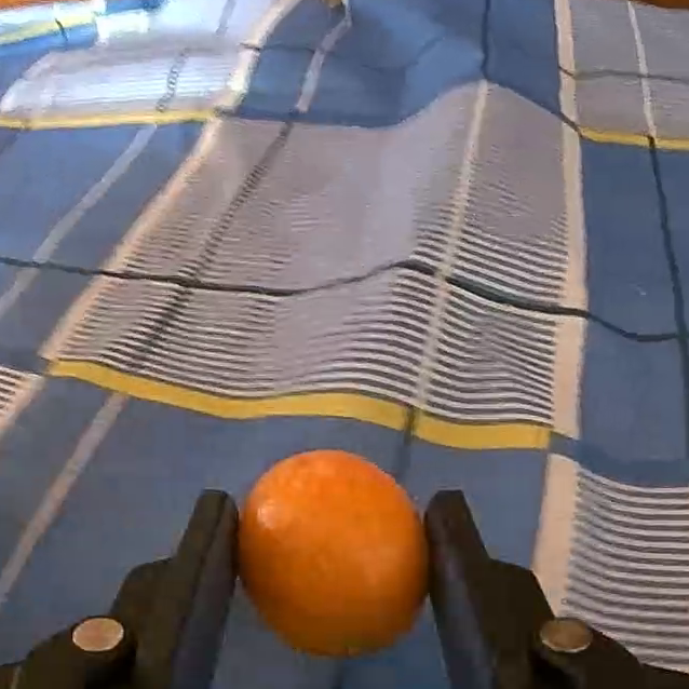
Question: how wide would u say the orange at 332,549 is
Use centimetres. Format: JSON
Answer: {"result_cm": 3.0}

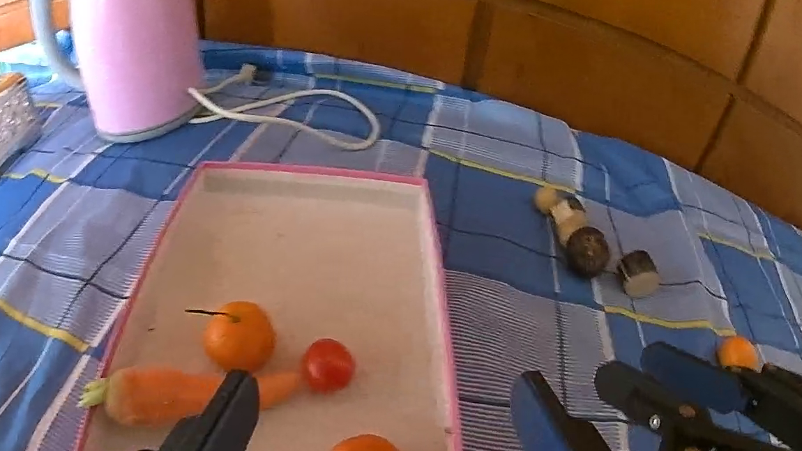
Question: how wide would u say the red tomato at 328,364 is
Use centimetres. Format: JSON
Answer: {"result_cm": 2.9}

